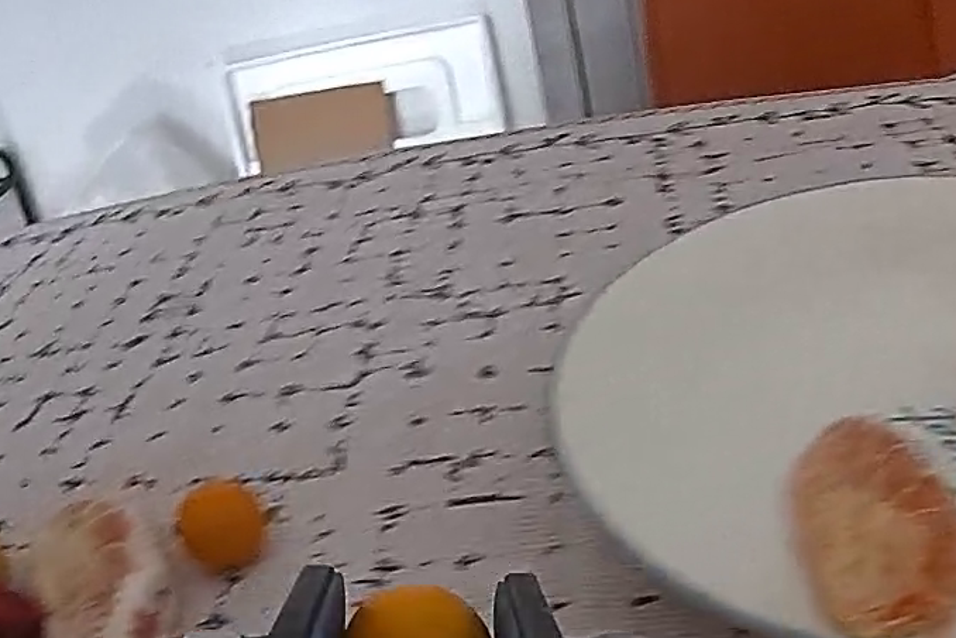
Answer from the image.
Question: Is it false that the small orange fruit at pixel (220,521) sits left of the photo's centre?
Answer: no

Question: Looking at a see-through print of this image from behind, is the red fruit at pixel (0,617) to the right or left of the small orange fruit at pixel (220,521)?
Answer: right

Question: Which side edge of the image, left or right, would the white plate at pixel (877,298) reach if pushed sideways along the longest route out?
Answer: left

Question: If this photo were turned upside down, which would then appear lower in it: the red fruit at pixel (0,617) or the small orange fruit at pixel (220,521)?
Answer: the small orange fruit

